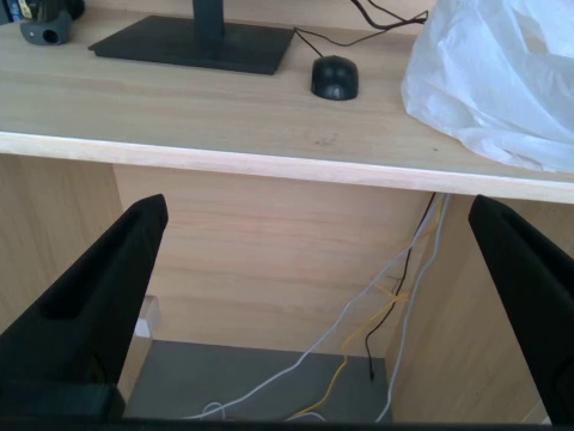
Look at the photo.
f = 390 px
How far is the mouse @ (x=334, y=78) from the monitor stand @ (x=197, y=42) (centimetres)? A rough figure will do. approx. 20 centimetres
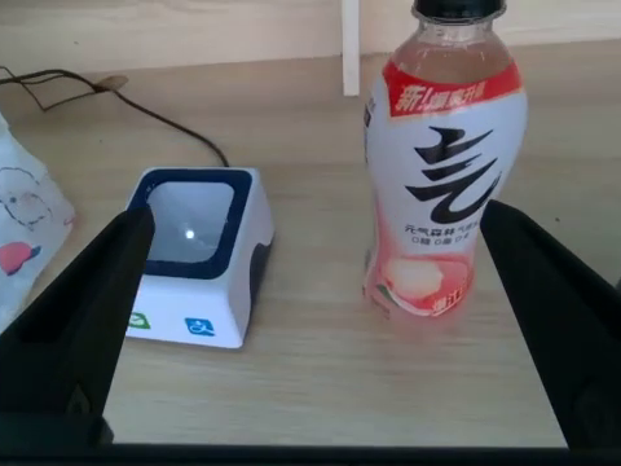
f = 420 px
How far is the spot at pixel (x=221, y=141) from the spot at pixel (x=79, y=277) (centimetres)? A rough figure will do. approx. 40 centimetres
